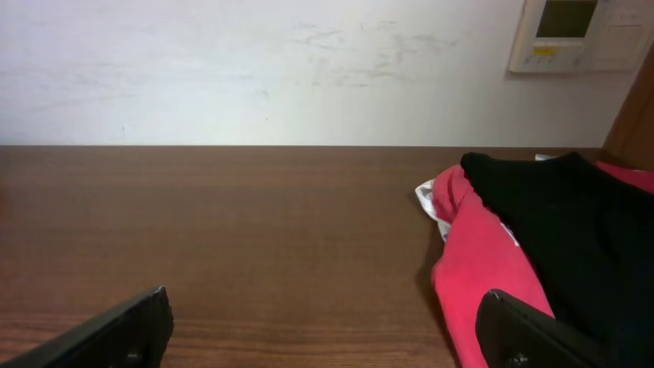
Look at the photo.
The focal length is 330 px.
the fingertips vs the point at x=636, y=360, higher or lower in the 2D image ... higher
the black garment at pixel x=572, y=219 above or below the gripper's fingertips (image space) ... above
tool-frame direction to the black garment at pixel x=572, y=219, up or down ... down
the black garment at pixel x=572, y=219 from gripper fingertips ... 0.430 m
